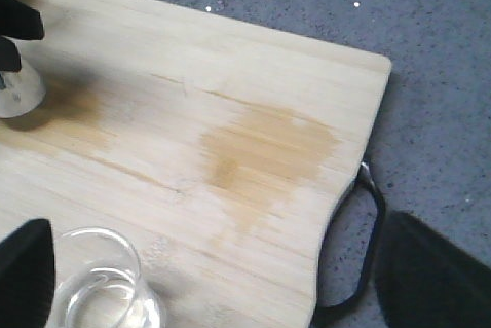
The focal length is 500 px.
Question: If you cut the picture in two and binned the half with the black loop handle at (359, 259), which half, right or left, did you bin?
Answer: right

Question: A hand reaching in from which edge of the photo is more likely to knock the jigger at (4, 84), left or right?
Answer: left

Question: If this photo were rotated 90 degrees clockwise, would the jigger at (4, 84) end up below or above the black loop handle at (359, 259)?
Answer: above

